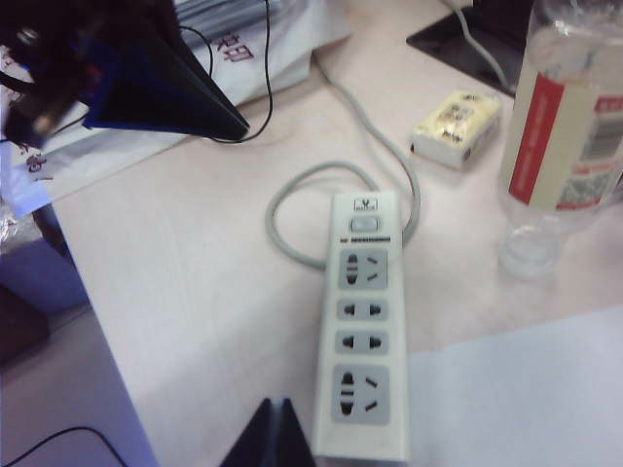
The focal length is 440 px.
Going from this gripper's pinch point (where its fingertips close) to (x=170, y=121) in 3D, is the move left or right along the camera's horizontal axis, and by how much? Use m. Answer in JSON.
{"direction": "left", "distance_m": 0.073}

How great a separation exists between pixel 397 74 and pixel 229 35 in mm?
224

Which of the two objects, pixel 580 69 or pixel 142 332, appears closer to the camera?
pixel 580 69

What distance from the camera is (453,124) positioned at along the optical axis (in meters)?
0.409

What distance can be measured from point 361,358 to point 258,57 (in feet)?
1.295

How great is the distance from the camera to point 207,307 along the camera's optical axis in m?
0.365

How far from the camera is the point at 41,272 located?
3.898 feet

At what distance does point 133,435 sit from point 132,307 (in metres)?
0.899

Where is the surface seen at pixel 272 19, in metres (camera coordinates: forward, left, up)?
(0.577, 0.059, 0.275)

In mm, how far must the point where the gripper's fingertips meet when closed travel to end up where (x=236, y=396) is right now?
240

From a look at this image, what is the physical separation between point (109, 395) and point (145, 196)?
931 millimetres

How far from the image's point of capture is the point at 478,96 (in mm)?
427

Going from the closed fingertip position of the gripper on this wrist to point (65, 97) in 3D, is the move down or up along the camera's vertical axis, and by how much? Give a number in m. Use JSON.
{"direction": "up", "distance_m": 0.098}

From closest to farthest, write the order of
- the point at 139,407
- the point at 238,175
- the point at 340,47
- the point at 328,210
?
1. the point at 139,407
2. the point at 328,210
3. the point at 238,175
4. the point at 340,47

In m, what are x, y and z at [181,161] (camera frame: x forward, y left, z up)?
(0.486, 0.149, 0.077)

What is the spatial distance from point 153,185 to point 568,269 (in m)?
0.394

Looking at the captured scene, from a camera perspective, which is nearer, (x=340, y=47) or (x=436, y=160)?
(x=436, y=160)

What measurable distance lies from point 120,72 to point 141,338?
21.6 centimetres

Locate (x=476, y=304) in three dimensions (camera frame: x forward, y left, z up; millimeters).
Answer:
(330, -118, -54)

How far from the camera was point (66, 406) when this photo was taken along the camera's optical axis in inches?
46.28

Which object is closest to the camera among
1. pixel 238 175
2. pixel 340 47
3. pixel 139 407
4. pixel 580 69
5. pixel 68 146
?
pixel 580 69

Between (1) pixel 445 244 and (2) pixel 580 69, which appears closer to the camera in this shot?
(2) pixel 580 69

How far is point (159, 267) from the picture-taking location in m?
0.400

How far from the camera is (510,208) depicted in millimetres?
279

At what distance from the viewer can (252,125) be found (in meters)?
0.505

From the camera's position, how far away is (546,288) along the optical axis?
1.078 ft

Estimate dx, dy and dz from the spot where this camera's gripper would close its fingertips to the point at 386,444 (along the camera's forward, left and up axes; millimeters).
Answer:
(154, -48, -82)
